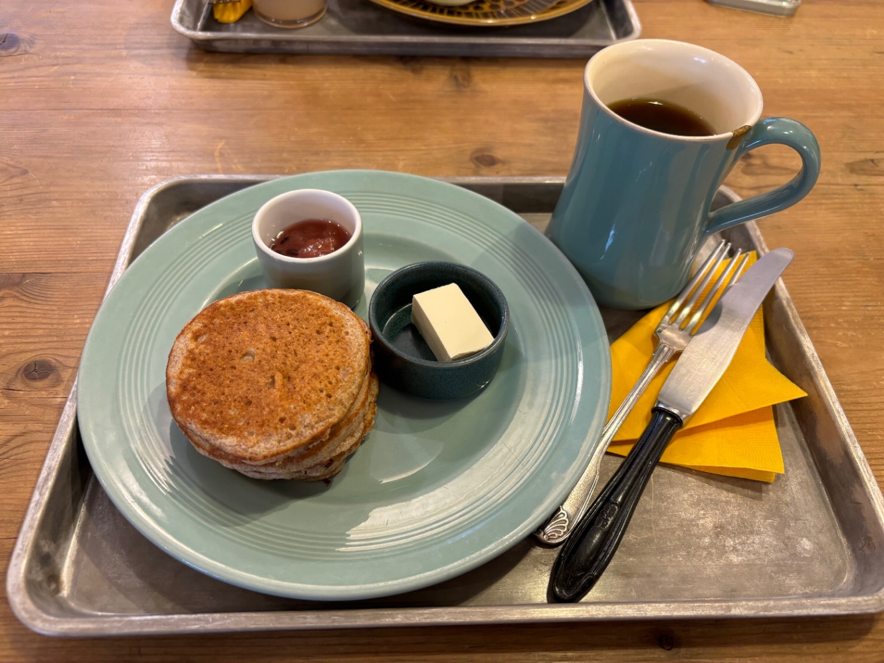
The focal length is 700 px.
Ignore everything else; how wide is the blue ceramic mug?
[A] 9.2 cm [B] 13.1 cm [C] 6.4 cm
B
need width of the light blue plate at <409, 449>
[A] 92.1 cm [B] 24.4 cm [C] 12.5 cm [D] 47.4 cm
B
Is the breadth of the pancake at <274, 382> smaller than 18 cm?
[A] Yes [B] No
A
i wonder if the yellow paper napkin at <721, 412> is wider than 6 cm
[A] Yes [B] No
A
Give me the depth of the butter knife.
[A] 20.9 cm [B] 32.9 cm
B
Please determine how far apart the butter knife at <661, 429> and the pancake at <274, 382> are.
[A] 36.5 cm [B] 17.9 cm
B
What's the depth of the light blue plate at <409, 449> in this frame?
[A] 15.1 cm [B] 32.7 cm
B
